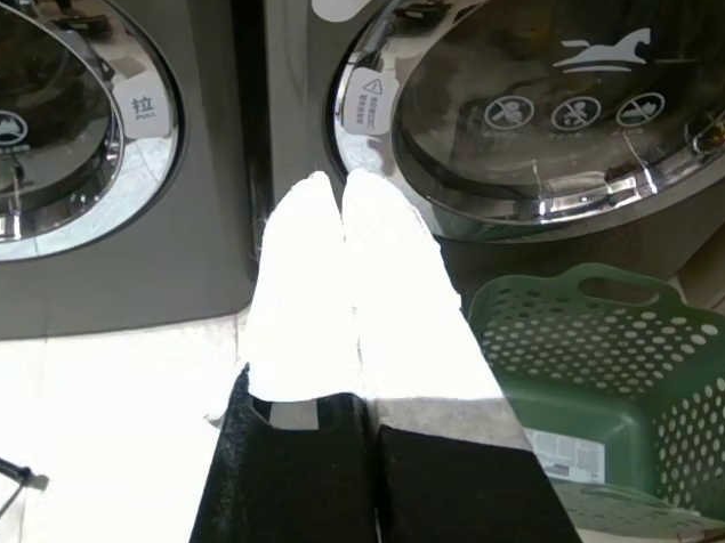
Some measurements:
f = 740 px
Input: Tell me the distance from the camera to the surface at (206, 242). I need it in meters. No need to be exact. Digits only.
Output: 1.05
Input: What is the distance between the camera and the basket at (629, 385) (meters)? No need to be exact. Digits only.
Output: 1.25
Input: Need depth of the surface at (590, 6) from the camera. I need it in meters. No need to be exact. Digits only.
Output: 0.70
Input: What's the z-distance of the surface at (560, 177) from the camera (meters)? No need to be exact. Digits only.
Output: 0.94
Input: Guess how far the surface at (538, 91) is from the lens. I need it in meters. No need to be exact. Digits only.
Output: 0.81
